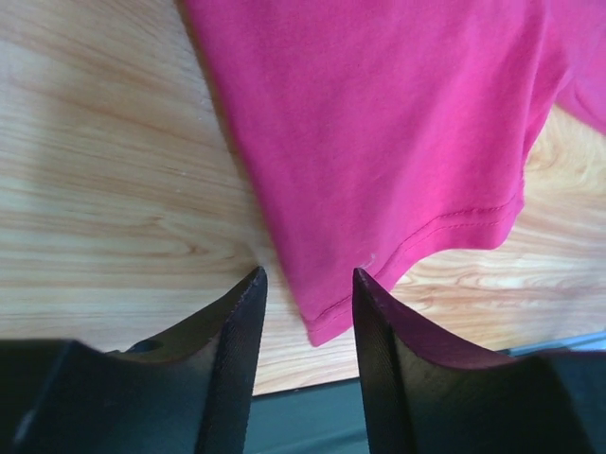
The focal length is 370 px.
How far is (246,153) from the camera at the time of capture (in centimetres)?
12.0

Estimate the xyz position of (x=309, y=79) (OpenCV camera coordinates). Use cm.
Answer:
(0.0, -4.8, 11.9)

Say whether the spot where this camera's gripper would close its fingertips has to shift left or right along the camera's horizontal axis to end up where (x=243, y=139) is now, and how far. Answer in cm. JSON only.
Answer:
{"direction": "left", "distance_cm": 2.0}

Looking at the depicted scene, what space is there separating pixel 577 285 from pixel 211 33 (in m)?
0.43

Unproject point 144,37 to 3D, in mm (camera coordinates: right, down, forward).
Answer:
(-42, -49, 92)

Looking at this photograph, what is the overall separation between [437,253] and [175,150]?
0.16m

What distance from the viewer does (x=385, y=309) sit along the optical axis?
0.10 metres

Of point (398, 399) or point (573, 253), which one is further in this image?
point (573, 253)

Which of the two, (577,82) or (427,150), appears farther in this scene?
(577,82)

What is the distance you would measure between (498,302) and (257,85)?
0.27 metres

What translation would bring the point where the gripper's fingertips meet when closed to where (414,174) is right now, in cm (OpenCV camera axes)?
(4.8, -4.5, 1.7)

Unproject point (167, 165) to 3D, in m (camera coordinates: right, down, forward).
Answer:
(-0.042, -0.019, 0.110)

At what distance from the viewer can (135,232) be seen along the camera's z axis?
11.4cm

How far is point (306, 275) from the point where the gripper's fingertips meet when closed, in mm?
9

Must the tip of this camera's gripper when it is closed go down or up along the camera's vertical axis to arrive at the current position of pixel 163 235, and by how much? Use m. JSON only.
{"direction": "up", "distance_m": 0.019}

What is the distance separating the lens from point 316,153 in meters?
0.13

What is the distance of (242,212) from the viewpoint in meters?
0.13

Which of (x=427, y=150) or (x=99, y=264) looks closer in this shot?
(x=99, y=264)

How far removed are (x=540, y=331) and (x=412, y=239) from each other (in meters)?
0.30

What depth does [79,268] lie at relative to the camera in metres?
0.11

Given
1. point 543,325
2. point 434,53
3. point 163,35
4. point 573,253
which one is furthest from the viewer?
point 543,325

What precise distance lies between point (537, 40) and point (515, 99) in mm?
25

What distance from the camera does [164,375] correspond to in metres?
0.05

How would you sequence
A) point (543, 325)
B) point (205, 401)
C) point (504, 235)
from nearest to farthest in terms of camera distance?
1. point (205, 401)
2. point (504, 235)
3. point (543, 325)

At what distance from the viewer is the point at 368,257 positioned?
0.17 m

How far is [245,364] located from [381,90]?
105 millimetres

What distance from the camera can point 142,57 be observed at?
94 millimetres
